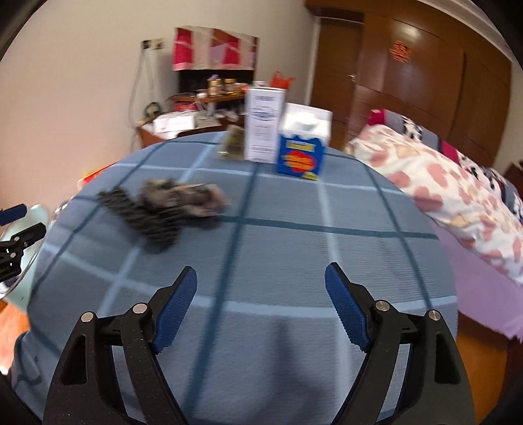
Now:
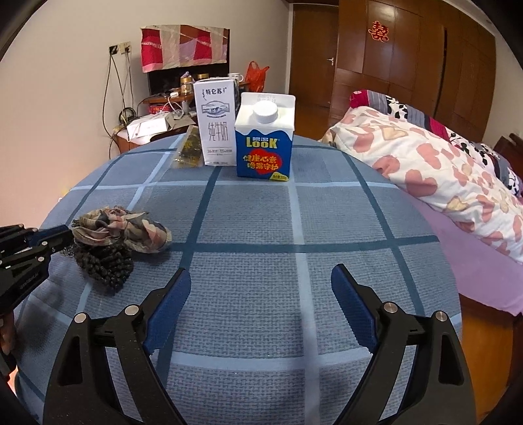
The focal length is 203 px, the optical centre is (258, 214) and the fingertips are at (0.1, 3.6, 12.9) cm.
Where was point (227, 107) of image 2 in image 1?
[274, 113]
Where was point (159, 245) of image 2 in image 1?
[219, 207]
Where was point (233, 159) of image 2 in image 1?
[273, 157]
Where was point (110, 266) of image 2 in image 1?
[167, 228]
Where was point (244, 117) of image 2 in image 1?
[287, 123]
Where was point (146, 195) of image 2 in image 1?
[194, 177]
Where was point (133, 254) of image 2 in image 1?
[187, 220]
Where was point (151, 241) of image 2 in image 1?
[213, 203]
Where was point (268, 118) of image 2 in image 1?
[308, 126]
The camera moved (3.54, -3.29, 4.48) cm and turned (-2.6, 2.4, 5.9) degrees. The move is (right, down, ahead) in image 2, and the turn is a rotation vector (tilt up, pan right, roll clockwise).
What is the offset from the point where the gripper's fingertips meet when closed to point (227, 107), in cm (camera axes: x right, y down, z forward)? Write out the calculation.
Match in image 1: (274, 113)
Lens distortion: too large to triangulate
Depth by eye ≈ 23.6 cm
Right of the camera ≈ -4.1 cm
Down from the camera ≈ -14.0 cm
Offset = (right, down, depth) - fingertips = (-4.1, -14.0, 23.6) - (0.1, 3.6, 12.9) = (-4.2, -17.6, 10.7) cm
Would the fingertips close on that exact spot? no
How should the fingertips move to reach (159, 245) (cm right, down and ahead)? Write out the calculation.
Match in image 1: (219, 207)
Lens distortion: too large to triangulate
Depth by eye ≈ 16.2 cm
Right of the camera ≈ -8.8 cm
Down from the camera ≈ 2.7 cm
Offset = (right, down, depth) - fingertips = (-8.8, 2.7, 16.2) - (0.1, 3.6, 12.9) = (-8.9, -0.9, 3.3) cm
Would the fingertips close on that exact spot? no
